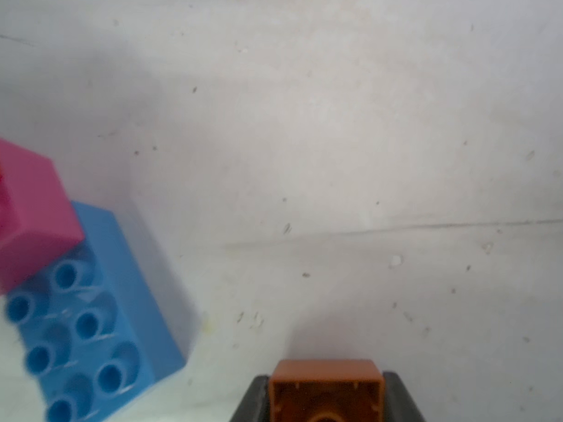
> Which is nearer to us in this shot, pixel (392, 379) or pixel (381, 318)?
pixel (392, 379)
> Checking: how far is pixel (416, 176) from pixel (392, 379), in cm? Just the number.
6.7
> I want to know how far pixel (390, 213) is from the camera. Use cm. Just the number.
11.2
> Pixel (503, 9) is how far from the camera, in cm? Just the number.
11.9
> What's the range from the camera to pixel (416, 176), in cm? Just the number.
11.3
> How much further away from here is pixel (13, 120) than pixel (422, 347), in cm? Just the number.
4.7
